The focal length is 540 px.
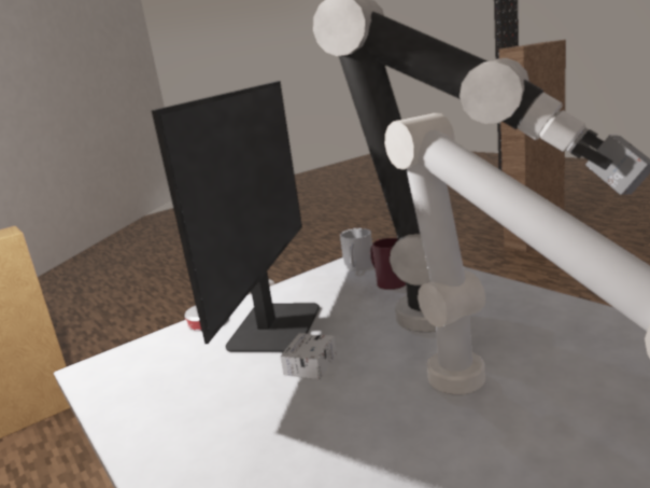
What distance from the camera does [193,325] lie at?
4.092ft

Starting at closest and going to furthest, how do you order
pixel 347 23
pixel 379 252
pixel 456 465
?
pixel 456 465
pixel 347 23
pixel 379 252

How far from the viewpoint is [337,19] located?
0.974 meters

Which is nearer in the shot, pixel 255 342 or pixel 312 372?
pixel 312 372

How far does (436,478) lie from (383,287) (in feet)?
2.089

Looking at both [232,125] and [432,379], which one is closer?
[432,379]

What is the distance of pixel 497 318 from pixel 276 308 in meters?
0.503

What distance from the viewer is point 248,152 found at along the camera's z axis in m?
1.102

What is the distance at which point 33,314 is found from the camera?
2.178m

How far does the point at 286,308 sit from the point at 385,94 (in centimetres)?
54.9

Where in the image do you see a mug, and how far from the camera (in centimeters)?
[356,249], 145.6 centimeters

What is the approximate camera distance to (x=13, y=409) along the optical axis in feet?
7.212

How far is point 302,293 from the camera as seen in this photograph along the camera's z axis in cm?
138.0

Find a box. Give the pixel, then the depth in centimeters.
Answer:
[623, 165], 88.9 centimeters

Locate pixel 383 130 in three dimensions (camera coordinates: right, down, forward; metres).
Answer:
(0.111, -0.215, 1.029)

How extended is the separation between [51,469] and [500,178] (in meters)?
1.985

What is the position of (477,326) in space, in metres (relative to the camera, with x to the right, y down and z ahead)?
(0.310, 0.169, 1.107)

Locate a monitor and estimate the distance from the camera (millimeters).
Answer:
(235,210), 1024 millimeters

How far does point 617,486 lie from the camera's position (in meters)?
0.687

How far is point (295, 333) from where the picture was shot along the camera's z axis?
1160 mm
